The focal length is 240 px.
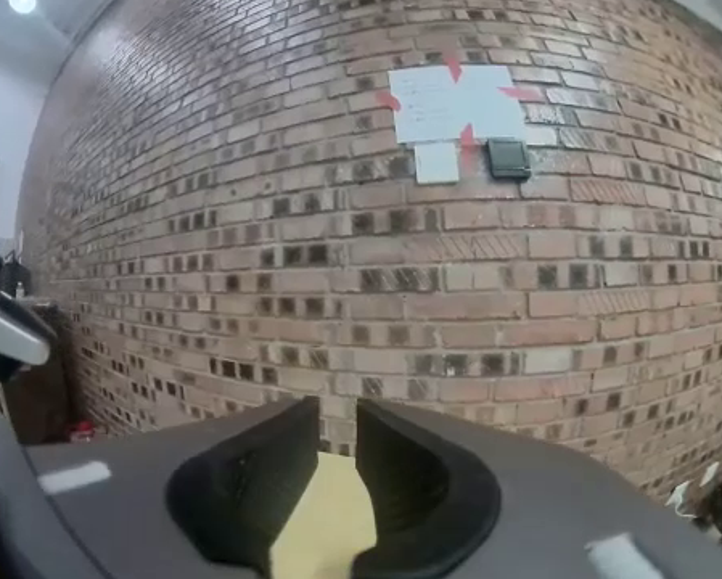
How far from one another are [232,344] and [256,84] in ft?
2.520

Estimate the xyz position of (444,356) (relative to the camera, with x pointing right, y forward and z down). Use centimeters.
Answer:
(17.6, 49.5, 14.0)

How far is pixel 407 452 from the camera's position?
7.5 cm

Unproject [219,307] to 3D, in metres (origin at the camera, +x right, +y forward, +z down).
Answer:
(-0.385, 0.600, 0.054)

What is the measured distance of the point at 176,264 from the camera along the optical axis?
63.0cm

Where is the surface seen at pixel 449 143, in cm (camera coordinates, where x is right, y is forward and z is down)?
(19.5, 46.2, -30.9)

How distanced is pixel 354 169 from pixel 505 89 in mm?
419

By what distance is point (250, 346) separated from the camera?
23.08 inches

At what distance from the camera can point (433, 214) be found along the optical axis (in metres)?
0.484

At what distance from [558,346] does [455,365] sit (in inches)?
9.12

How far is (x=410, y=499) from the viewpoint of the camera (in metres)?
0.069

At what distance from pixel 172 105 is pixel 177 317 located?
2.642ft

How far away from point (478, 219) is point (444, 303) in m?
0.185

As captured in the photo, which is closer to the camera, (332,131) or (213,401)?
(332,131)

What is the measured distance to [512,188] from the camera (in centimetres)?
44.9

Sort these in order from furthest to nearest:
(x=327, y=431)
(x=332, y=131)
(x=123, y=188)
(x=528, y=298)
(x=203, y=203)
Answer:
1. (x=123, y=188)
2. (x=203, y=203)
3. (x=327, y=431)
4. (x=332, y=131)
5. (x=528, y=298)

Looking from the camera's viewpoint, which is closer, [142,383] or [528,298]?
[528,298]

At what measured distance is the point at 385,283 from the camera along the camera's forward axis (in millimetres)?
512

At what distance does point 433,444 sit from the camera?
0.069m

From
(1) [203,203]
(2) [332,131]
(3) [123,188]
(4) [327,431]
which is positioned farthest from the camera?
(3) [123,188]

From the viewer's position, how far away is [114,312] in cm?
72.6

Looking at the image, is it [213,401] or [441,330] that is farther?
[213,401]

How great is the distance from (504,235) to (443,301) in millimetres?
186
